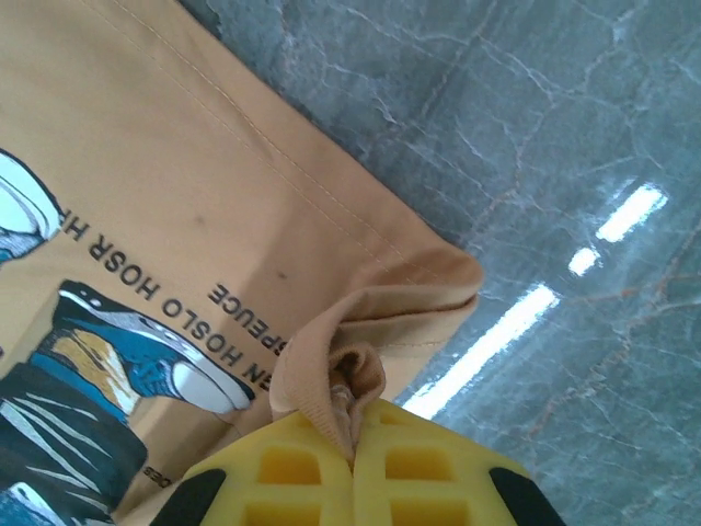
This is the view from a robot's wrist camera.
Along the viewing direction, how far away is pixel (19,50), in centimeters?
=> about 13.1 cm
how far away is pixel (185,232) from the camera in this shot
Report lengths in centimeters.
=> about 14.5 cm
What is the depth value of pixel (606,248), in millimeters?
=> about 130 mm
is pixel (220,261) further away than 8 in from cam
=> no
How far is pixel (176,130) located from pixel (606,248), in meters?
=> about 0.138 m
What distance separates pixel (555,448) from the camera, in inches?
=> about 6.2 in
